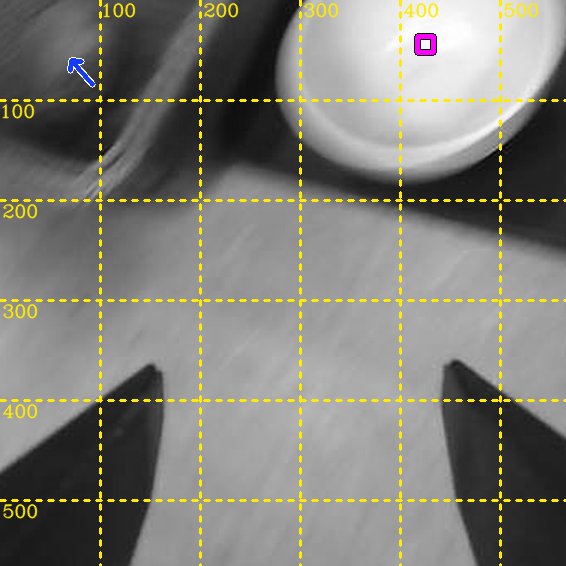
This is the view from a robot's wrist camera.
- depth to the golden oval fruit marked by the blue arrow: 43 cm
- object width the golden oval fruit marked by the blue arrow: 8 cm
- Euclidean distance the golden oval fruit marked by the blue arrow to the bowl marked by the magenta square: 20 cm
